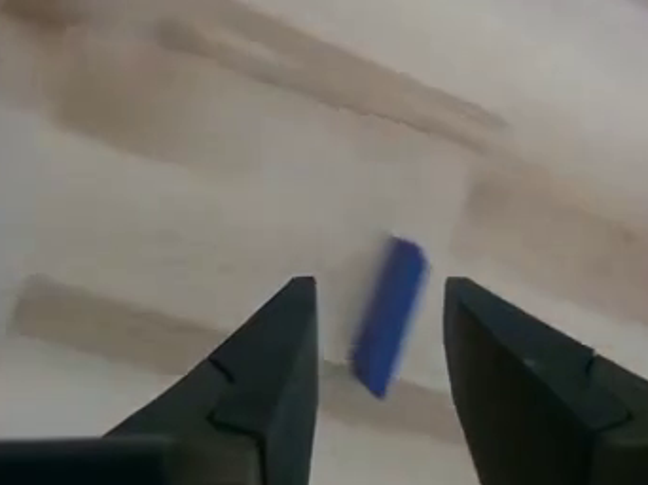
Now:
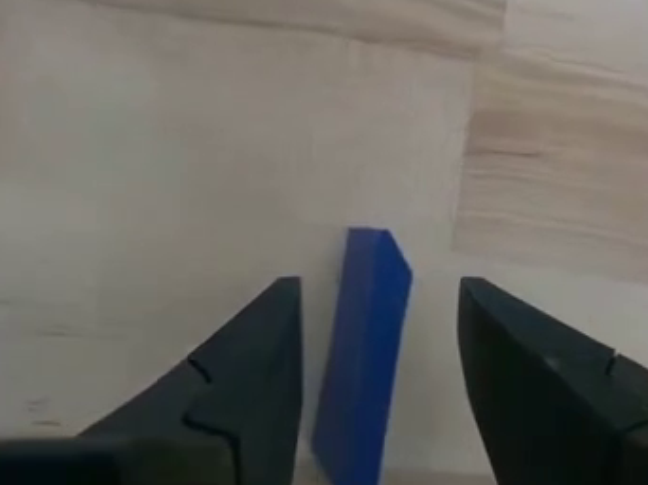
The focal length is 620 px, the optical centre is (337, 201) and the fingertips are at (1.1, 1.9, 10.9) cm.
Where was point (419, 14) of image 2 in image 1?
[453, 120]
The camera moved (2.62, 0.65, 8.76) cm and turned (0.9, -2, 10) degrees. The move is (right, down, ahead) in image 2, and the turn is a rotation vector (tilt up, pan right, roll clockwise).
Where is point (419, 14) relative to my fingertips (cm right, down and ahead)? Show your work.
In image 1: (453, 120)
Lens distortion: small
With the camera's turn undone = (453, 120) rotated by (-0.9, 2, -10) degrees = (460, 108)
Shift in y = 108 − 14 = 94 px
Pixels from centre = 108 − 201 = -93 px
Depth = (focal length × move down − pixels from centre × move ahead) / shift = (620 × 0.65 − (-93) × 8.76) / 94 = (403 − (-814.68)) / 94 = 1217.68 / 94 = 13.0 cm
Right of the camera = (x − centre x) × depth / focal length = (419 − 337) × 13.0 / 620 = 1.7 cm
Down from the camera = (y − centre y) × depth / focal length = (14 − 201) × 13.0 / 620 = -3.9 cm
Offset = (right, down, depth) − fingertips = (1.7, -3.9, 13.0) − (1.1, 1.9, 10.9) = (0.6, -5.8, 2.1) cm
Would closing now pinch that exact spot? no
